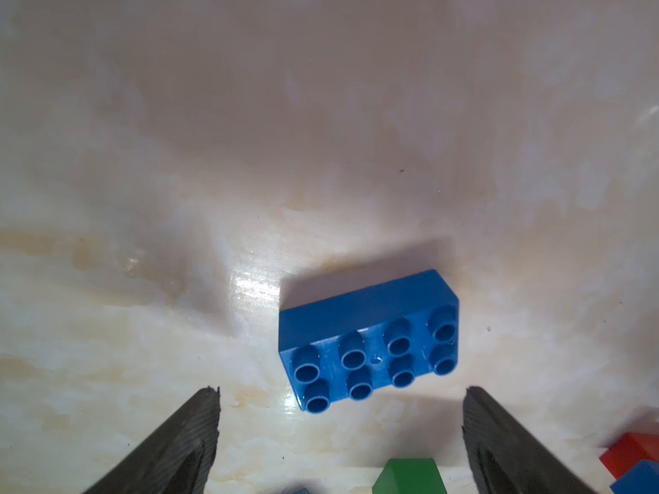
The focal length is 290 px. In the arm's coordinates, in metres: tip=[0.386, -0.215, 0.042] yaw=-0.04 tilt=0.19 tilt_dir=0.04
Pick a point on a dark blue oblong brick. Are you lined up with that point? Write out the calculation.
Dark blue oblong brick: pixel (368, 340)
Where the gripper would land: (331, 385)
Offset right in the image ≈ 0.013 m
Offset up in the image ≈ 0.017 m
Image right, in the arm's axes = (cos(yaw), sin(yaw)) = (cos(-0.04), sin(-0.04)) = (0.999, -0.040)
Image up, in the arm's axes = (-sin(yaw), cos(yaw)) = (0.040, 0.999)
Move = offset right · image right + offset up · image up = 0.013 · (0.999, -0.040) + 0.017 · (0.040, 0.999) = (0.014, 0.016) m
Target = tip + move = (0.386, -0.215) + (0.014, 0.016) = (0.400, -0.199) m
Length of the move = √(0.014² + 0.016²) = 0.021 m
Lined up (within 0.02 m)? 0.021 ≥ 0.02, so no
